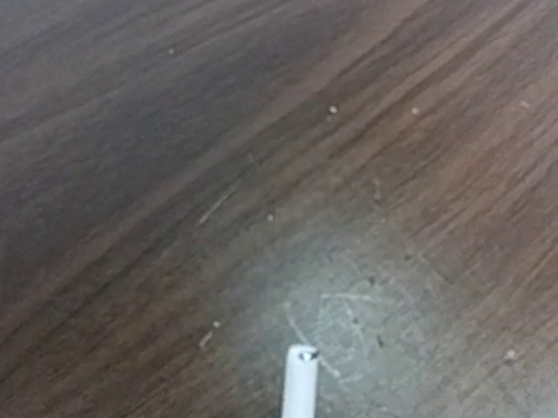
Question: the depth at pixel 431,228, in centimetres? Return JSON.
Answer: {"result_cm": 12.9}

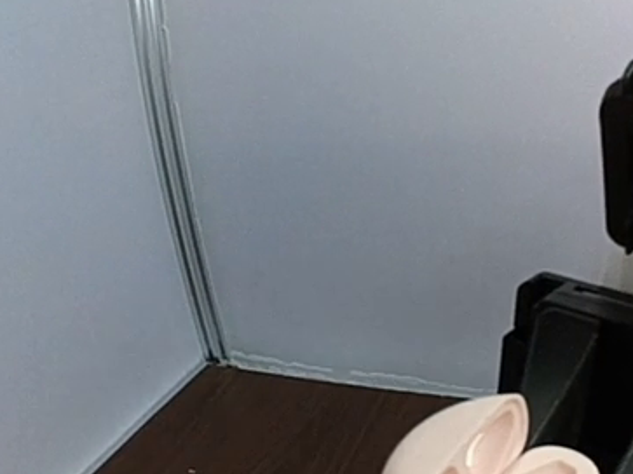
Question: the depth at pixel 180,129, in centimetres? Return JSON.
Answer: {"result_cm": 84.3}

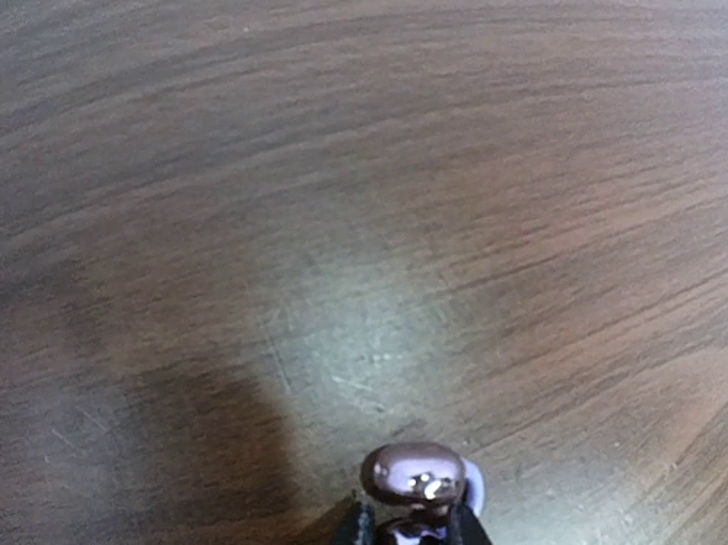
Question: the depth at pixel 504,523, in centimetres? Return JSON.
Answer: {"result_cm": 10.0}

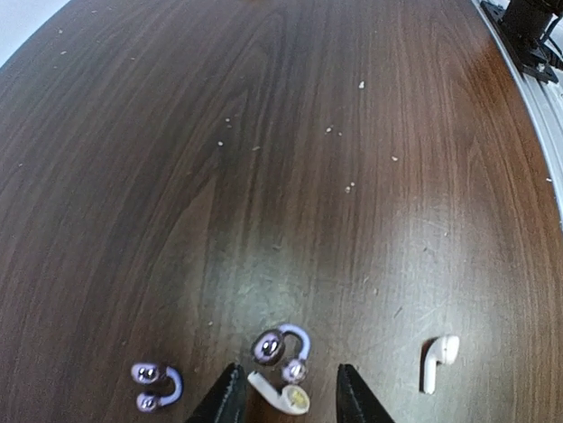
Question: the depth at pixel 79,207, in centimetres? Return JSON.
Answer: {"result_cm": 18.1}

